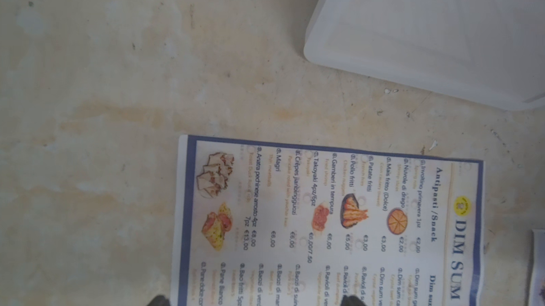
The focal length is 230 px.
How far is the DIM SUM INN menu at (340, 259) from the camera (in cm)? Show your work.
Actual size ≈ 20.6 cm
Endpoints: (173, 250), (481, 267)
Size in the image = sqrt((481 - 173)^2 + (267 - 250)^2) = 308 px
Depth = focal length * actual size / size in the image = 230 * 20.6 / 308 = 15.4 cm
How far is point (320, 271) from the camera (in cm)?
14.4
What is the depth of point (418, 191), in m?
0.152
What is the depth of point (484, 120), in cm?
15.7
